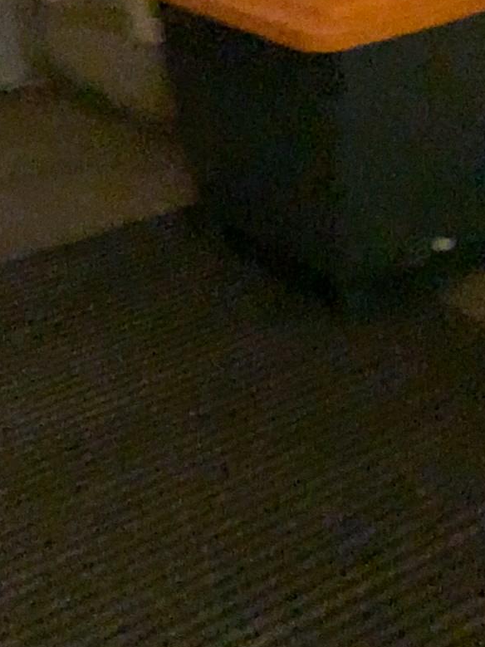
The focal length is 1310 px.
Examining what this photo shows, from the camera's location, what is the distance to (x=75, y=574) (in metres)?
2.13

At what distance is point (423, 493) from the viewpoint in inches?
88.3

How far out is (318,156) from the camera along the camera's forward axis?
2.61 metres

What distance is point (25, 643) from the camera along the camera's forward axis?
2.00 metres

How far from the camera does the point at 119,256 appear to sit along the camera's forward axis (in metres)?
3.10

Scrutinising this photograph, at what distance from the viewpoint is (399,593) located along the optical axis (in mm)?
2036

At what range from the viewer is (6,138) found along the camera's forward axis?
3847 mm

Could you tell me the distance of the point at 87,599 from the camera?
6.80 feet

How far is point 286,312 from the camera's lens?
280 cm

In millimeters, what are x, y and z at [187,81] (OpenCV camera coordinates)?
(-133, -578, 3107)

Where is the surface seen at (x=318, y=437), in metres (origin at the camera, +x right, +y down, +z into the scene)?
(0.14, 0.20, 2.41)
